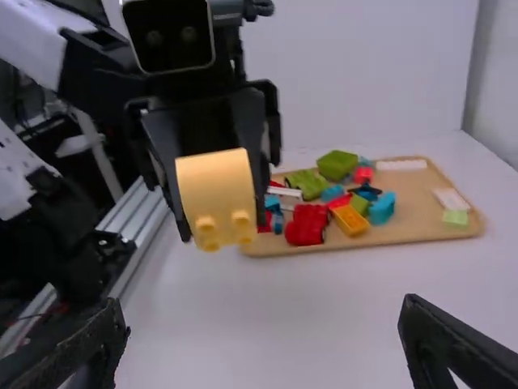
Seen from the gripper's frame, the fingertips reach the block @ (215, 193) by moving 2 cm left, 2 cm up and 5 cm forward.
